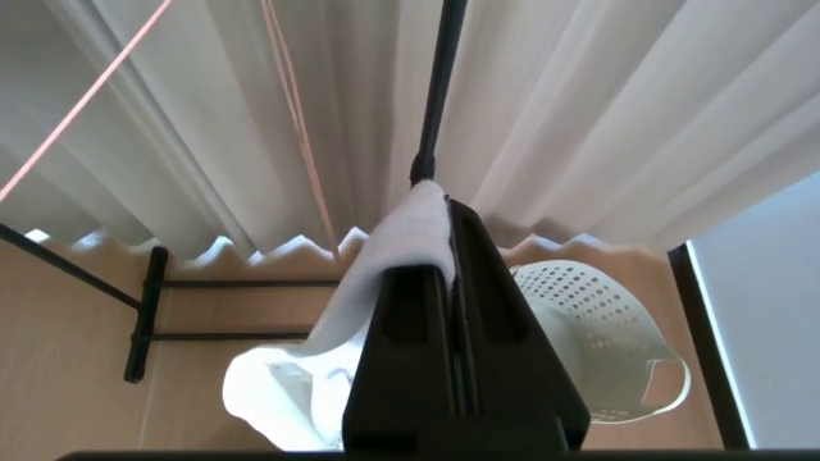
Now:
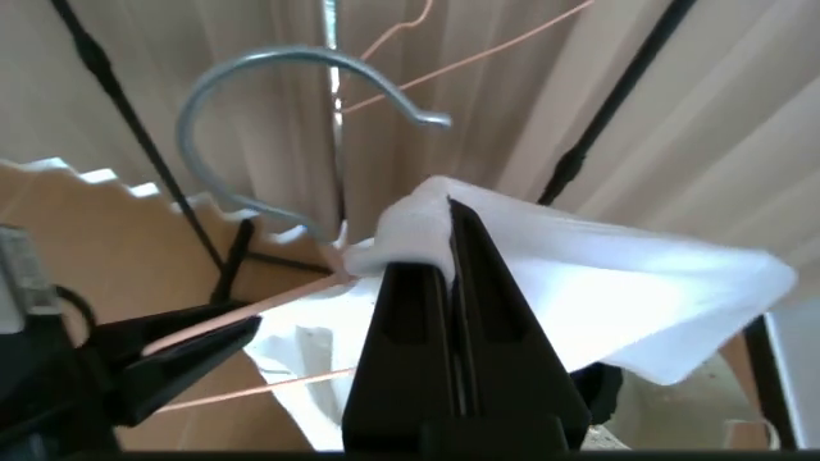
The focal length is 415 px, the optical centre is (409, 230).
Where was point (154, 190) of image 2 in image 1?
[44, 235]
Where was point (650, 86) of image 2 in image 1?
[505, 55]
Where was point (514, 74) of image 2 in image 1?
[362, 65]
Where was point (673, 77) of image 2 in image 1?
[524, 43]
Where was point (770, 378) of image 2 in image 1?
[695, 301]
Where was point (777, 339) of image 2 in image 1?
[694, 258]
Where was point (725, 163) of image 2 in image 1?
[604, 118]
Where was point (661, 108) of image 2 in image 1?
[524, 75]
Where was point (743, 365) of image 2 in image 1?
[673, 292]
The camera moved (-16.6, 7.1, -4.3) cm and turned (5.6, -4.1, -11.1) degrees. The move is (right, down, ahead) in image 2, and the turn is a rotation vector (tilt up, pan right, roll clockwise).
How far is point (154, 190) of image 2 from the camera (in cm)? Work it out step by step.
Same point in image 1: (44, 235)
Lens distortion: too large to triangulate
Estimated depth ~ 132.6 cm
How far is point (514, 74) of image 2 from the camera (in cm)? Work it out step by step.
Same point in image 1: (362, 65)
Lens distortion: small
With the camera's turn undone = (362, 65) rotated by (-5.6, 4.1, 11.1) degrees = (420, 108)
Shift in x = 420 - 514 = -94 px
Pixels from centre = 420 - 409 = 11 px
Depth = (focal length * move right - pixels from centre * move ahead) / shift = (415 * (-16.6) - 11 * (-4.3)) / (-94) = (-6889 - (-47.3)) / (-94) = -6841.7 / (-94) = 72.8 cm
